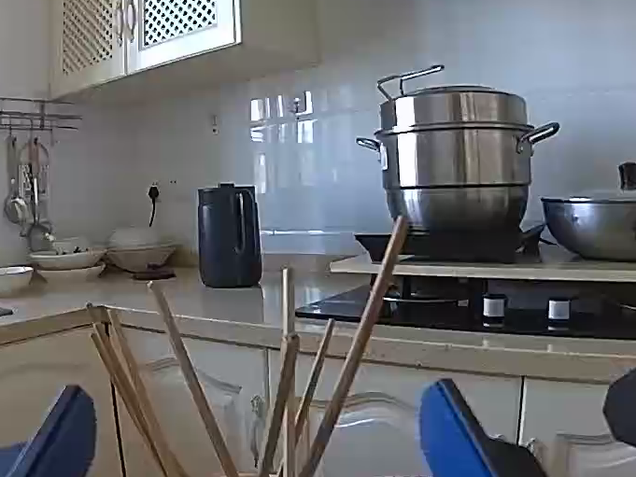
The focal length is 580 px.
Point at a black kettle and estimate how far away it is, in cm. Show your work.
Location: (231, 236)
Opposite edges: (197, 237), (260, 235)
Apparent size = √((260 - 197)² + (237 - 235)²) = 63 px
True size ≈ 13.9 cm
Distance = focal length · true size / apparent size = 580 · 13.9 / 63 = 128.0 cm
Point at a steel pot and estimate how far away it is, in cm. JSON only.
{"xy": [454, 163], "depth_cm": 88.9}
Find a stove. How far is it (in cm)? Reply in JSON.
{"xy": [532, 310], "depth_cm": 81.0}
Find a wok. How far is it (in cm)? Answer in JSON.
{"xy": [634, 222], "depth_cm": 67.5}
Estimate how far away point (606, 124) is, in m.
1.023
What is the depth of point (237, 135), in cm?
163.9
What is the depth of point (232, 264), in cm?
126.6
